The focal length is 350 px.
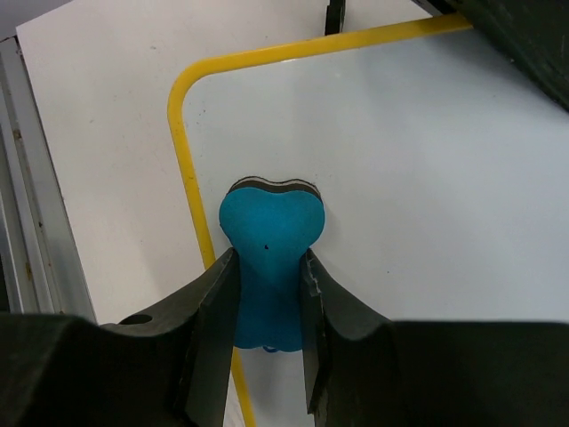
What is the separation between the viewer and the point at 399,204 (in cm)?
14.3

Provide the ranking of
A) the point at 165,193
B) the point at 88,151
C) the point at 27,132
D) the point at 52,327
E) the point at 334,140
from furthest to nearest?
1. the point at 27,132
2. the point at 88,151
3. the point at 165,193
4. the point at 334,140
5. the point at 52,327

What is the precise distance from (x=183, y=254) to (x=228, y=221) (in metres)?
0.15

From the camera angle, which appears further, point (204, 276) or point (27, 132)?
point (27, 132)

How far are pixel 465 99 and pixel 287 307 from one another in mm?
107

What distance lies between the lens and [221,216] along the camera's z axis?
0.13m

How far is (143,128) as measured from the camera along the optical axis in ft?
1.05

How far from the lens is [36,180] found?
0.33 metres

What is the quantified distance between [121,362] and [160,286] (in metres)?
0.22

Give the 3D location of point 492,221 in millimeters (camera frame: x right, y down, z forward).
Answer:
(86, 1, 143)

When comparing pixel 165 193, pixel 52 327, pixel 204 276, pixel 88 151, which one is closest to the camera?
pixel 52 327

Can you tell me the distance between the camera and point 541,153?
0.448 ft

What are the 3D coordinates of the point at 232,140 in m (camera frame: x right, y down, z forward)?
(-0.021, -0.031, 0.137)

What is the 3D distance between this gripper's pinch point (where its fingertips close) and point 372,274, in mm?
45

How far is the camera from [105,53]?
377 mm

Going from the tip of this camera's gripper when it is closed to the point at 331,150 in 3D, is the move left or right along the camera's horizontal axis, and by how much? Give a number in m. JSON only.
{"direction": "right", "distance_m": 0.025}

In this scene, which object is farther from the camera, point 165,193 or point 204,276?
point 165,193

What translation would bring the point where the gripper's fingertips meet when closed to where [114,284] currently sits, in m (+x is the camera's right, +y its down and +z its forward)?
(-0.121, 0.032, 0.109)

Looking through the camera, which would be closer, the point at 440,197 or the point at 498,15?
the point at 498,15

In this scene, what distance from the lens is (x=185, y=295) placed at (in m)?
0.09

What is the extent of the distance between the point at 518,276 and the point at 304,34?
296mm

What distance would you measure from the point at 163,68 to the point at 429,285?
1.080 feet

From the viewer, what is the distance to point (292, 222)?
12.7cm

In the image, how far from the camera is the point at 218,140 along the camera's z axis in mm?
137

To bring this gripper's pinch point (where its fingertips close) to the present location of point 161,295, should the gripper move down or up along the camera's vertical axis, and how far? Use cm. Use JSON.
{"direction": "down", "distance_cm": 3.9}

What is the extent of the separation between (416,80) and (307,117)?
4.4cm

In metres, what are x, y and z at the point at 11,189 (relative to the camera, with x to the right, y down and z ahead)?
(-0.262, -0.028, 0.329)
